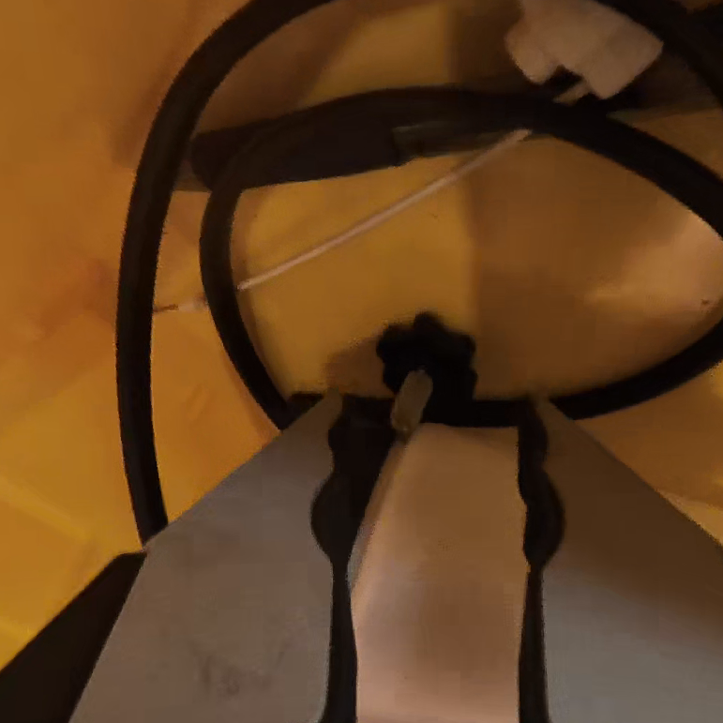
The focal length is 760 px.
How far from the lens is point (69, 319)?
0.189 meters

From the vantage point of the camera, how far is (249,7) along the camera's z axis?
0.114 meters

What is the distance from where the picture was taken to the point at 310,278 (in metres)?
0.170

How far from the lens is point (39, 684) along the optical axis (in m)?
0.076

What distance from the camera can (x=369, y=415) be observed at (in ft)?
0.553
